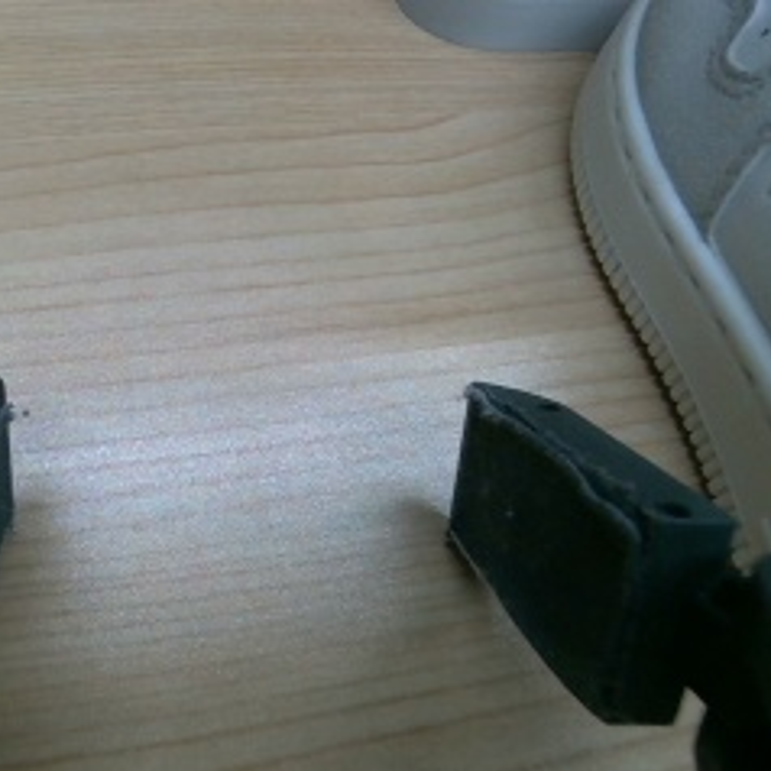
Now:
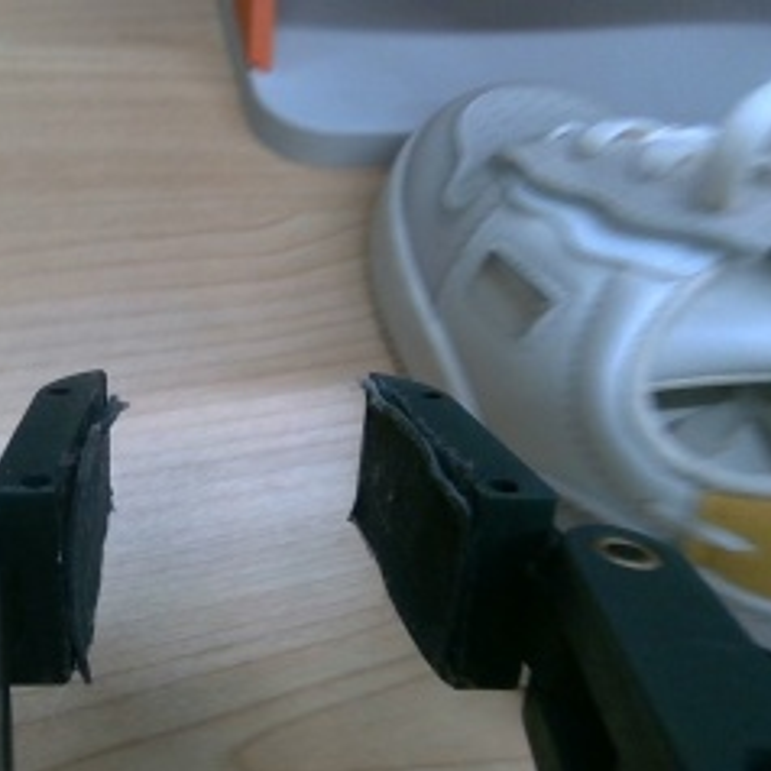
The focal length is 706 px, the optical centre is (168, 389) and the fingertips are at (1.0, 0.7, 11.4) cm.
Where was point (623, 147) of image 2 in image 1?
out of view
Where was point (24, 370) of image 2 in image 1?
[107, 305]
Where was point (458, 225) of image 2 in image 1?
[759, 96]
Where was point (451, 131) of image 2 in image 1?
out of view
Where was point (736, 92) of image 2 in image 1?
out of view
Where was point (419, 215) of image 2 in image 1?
[670, 95]
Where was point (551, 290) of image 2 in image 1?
out of view
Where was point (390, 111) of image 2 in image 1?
out of view
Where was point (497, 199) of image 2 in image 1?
out of view
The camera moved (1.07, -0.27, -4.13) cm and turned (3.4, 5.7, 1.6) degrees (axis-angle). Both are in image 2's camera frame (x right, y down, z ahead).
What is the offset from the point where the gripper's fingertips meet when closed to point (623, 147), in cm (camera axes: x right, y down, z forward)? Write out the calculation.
Same point in image 1: out of view, so can't triangulate
Depth by eye ≈ 12.8 cm
Right of the camera = (x − centre x) × depth / focal length = (623 − 168) × 12.8 / 706 = 8.2 cm
Down from the camera = (y − centre y) × depth / focal length = (147 − 389) × 12.8 / 706 = -4.4 cm
Offset = (right, down, depth) − fingertips = (8.2, -4.4, 12.8) − (1.0, 0.7, 11.4) = (7.2, -5.1, 1.4) cm
Would closing now pinch that exact spot? no
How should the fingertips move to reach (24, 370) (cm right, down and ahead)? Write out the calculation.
Same point in image 1: (107, 305)
Lens distortion: small
Without the rotation = (107, 305) rotated by (-3.4, -5.7, -1.6) degrees = (34, 349)
Shift in y = 349 − 370 = -21 px
Pixels from centre = 349 − 389 = -40 px
Depth = (focal length × move down − pixels from centre × move ahead) / shift = (706 × (-0.27) − (-40) × (-4.13)) / (-21) = (-190.62 − 165.2) / (-21) = -355.82 / (-21) = 16.9 cm
Right of the camera = (x − centre x) × depth / focal length = (24 − 168) × 16.9 / 706 = -3.4 cm
Down from the camera = (y − centre y) × depth / focal length = (370 − 389) × 16.9 / 706 = -0.5 cm
Offset = (right, down, depth) − fingertips = (-3.4, -0.5, 16.9) − (1.0, 0.7, 11.4) = (-4.4, -1.2, 5.5) cm
Would closing now pinch that exact spot? no
